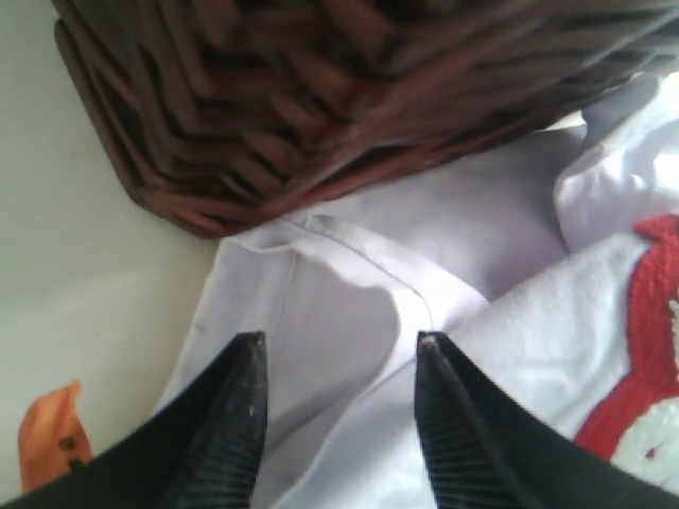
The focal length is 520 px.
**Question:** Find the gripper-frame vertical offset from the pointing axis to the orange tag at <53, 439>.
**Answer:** 0.003 metres down

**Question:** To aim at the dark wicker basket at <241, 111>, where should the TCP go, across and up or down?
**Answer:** 0.017 metres to the left, 0.060 metres up

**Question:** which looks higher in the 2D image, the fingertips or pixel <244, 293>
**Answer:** pixel <244, 293>

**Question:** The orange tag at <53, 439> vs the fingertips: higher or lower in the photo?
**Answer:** lower

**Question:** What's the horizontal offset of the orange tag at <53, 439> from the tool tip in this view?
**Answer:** 0.058 metres to the left

